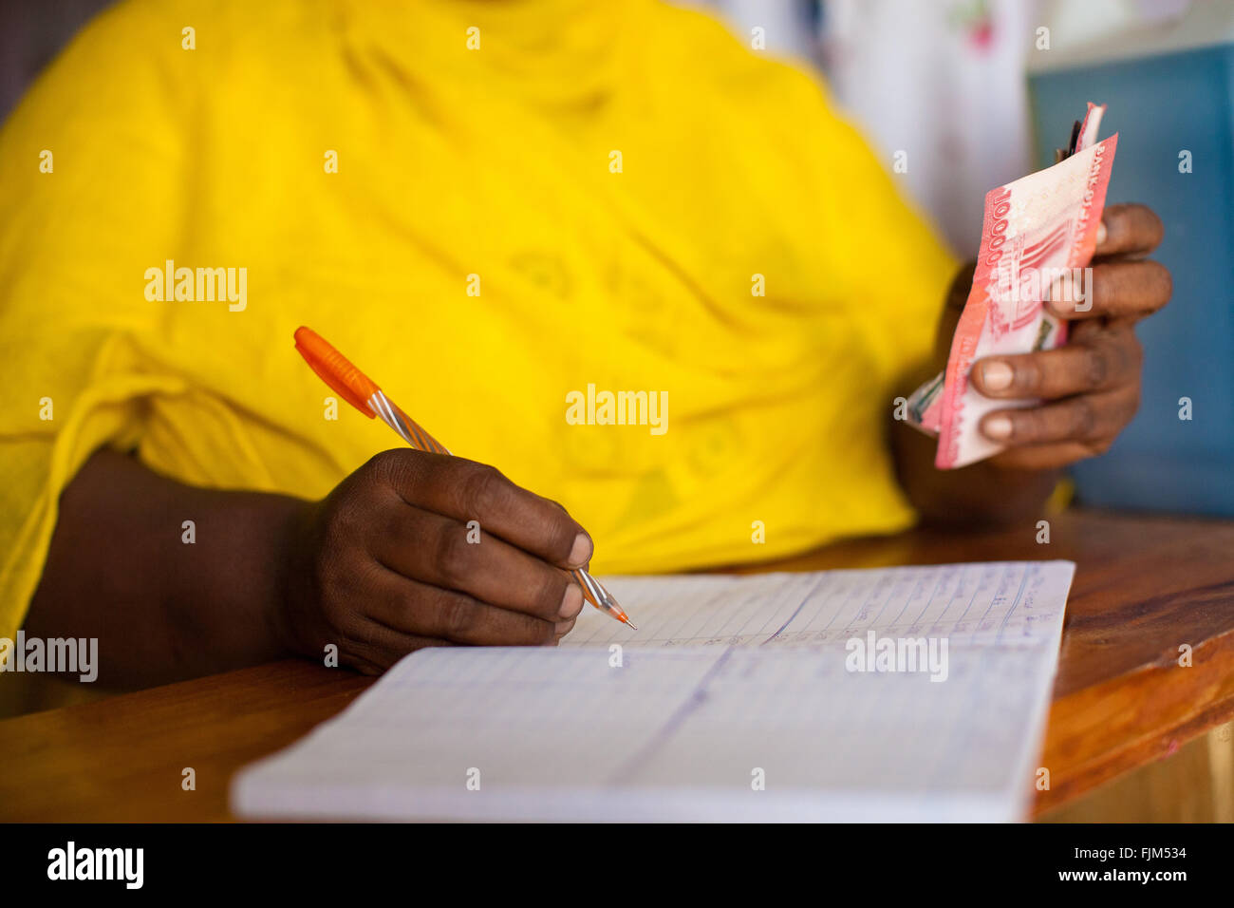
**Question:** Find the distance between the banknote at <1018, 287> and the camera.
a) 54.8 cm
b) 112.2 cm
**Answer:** a) 54.8 cm

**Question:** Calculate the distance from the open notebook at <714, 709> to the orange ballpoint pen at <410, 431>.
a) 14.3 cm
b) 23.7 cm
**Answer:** a) 14.3 cm

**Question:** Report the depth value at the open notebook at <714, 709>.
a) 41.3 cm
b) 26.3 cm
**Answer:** a) 41.3 cm

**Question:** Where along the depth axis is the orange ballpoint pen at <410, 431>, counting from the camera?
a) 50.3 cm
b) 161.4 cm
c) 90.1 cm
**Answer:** a) 50.3 cm

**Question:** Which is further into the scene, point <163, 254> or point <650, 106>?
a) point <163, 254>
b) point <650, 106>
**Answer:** b) point <650, 106>

